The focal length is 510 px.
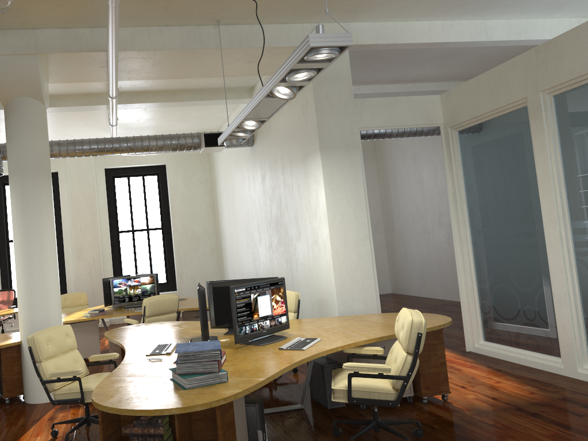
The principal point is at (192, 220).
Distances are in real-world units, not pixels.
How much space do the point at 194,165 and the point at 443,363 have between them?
30.4ft

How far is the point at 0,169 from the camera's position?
8.02 meters

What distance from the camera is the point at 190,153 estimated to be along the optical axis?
1334cm

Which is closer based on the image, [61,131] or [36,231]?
[36,231]

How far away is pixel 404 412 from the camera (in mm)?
4617

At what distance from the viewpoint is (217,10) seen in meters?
6.03

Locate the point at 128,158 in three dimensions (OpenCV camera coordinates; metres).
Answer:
(-1.63, -1.59, 13.08)

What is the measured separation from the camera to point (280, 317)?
16.1ft

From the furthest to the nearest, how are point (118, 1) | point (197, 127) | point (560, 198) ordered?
point (197, 127)
point (560, 198)
point (118, 1)

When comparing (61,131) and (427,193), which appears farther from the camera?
(427,193)

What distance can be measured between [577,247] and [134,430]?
186 inches

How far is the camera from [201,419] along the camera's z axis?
3.39 metres

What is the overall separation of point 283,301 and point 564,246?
293cm

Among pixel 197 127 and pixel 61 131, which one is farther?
pixel 197 127

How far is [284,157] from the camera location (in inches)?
308

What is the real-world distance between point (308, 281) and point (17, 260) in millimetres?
3949

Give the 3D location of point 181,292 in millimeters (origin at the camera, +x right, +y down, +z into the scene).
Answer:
(-284, 1844, 13031)

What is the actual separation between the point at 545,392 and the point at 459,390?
28.4 inches

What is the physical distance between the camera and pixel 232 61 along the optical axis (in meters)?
6.91

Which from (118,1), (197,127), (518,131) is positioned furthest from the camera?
(197,127)

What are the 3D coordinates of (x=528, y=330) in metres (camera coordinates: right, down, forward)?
(3.82, 1.25, 5.78)

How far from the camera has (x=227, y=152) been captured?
37.5ft

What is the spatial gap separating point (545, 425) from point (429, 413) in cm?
86
